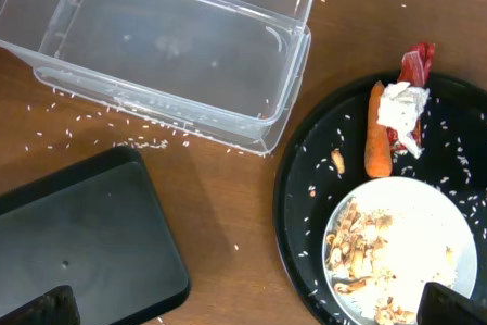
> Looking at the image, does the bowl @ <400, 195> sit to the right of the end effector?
yes
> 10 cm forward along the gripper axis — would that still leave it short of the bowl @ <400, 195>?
yes
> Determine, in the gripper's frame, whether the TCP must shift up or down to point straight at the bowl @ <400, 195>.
down
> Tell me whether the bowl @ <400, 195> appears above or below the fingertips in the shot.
above
